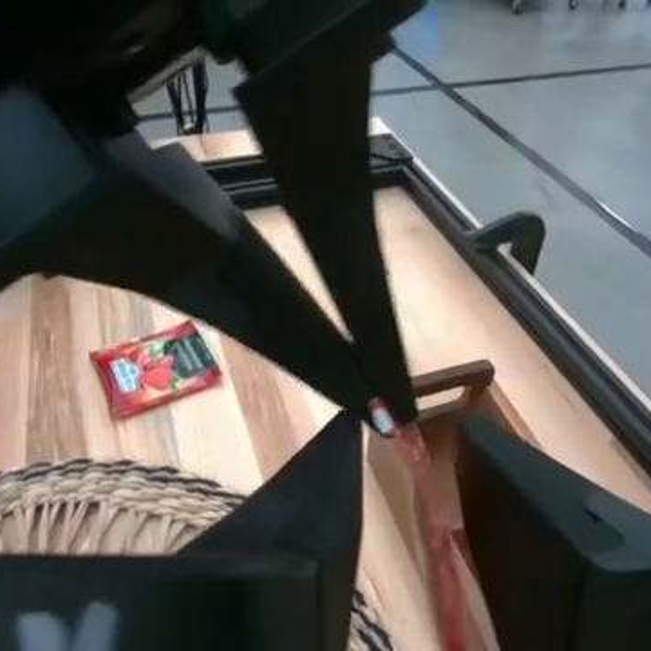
Q: I'm about to grab the red strawberry sachet at (160, 367). How wide is it? In mm, please.
A: 73
